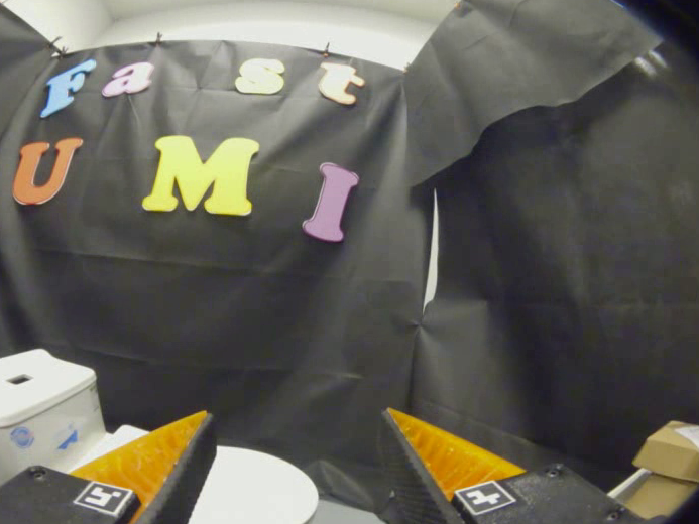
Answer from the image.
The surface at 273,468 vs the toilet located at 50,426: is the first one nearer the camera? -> no
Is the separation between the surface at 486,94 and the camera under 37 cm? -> no
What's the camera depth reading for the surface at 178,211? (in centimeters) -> approximately 102.5 cm
